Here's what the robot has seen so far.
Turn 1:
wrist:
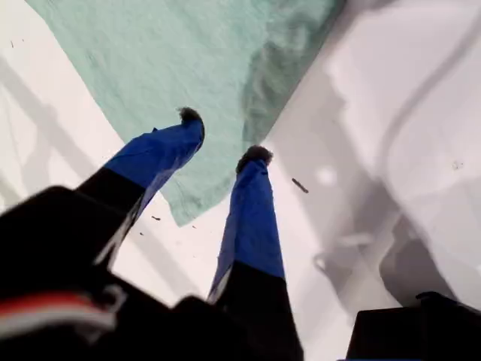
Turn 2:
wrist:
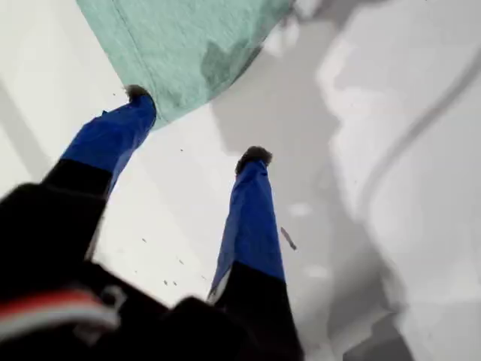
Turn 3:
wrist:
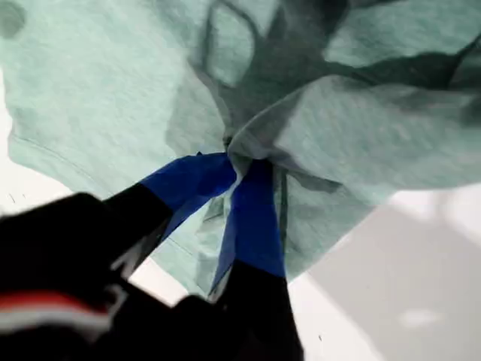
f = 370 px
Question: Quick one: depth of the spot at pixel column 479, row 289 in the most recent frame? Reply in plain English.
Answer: Around 13.0 cm.

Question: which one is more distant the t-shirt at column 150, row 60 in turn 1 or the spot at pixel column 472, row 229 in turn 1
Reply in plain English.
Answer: The t-shirt at column 150, row 60 in turn 1 is further.

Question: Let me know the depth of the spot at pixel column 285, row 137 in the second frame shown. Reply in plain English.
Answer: Looks like 19.7 cm.

